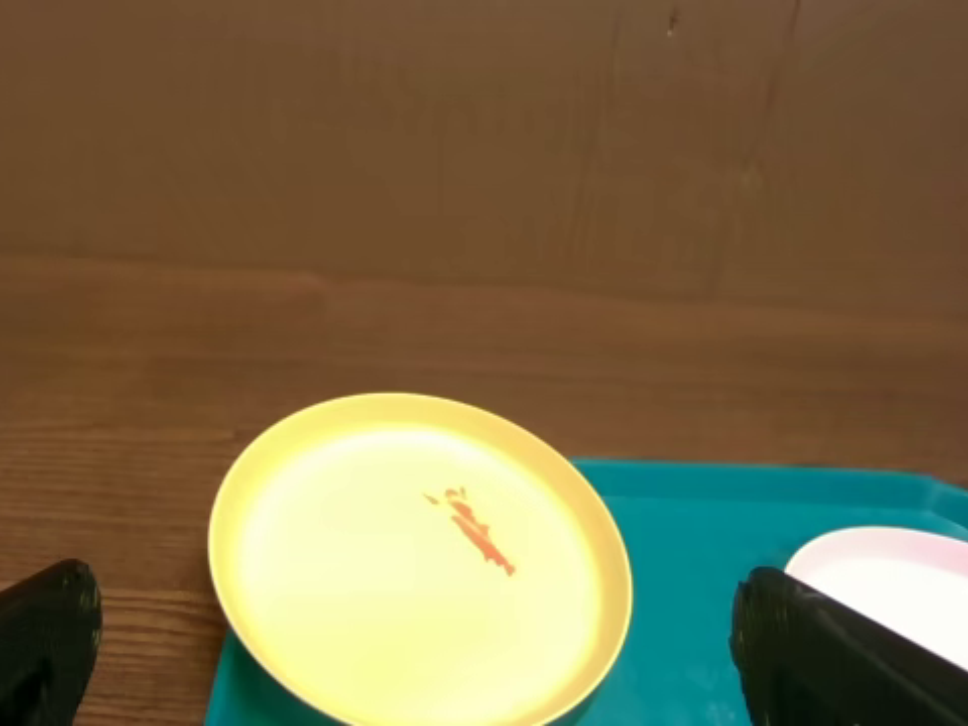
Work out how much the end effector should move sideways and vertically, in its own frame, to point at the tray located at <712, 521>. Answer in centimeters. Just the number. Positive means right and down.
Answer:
[16.2, 16.3]
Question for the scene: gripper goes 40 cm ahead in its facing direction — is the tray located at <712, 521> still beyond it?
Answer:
No.
